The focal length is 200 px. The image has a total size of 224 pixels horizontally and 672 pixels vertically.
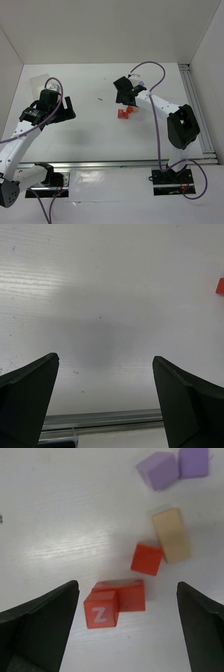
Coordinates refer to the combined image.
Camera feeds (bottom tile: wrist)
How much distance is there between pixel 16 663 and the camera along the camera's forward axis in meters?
0.078

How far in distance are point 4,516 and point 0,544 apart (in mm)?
35

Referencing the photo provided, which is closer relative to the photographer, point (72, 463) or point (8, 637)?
point (8, 637)

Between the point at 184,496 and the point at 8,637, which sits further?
the point at 184,496

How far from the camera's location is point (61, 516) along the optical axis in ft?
0.806

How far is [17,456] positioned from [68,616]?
208mm

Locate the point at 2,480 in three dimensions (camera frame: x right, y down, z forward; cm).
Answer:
(-12.9, -9.5, 24.8)

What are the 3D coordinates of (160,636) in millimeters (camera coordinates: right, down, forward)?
(63, 99, 253)

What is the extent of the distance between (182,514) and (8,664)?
0.213 metres

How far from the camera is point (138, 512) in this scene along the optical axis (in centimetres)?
23.2

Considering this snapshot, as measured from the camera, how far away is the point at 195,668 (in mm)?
97

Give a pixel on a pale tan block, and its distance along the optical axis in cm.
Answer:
(171, 534), 21.6 cm

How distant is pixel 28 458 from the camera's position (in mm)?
240

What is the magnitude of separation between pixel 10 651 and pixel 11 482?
22.9 cm

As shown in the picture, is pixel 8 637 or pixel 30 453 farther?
pixel 30 453

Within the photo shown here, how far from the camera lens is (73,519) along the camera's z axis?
24.4 cm

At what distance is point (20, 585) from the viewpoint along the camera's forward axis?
267 millimetres

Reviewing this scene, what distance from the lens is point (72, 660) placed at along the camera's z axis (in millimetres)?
274
